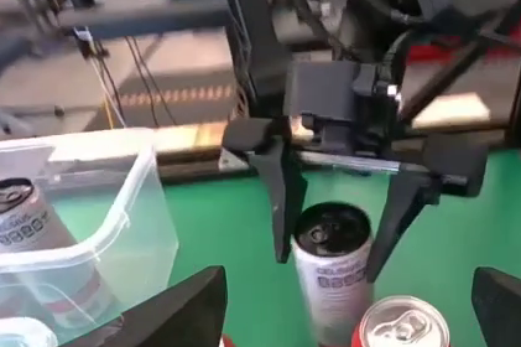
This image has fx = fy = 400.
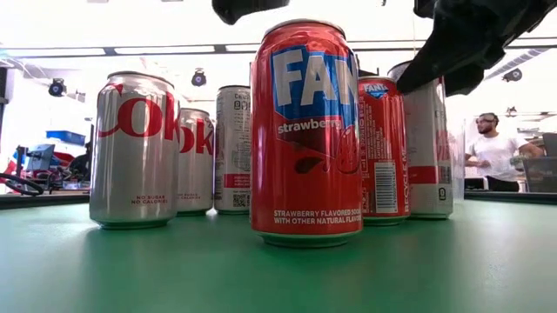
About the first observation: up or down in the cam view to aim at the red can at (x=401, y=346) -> down
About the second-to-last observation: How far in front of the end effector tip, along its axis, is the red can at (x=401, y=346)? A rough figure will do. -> around 100 millimeters
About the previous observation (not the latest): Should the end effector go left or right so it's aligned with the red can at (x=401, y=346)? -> right
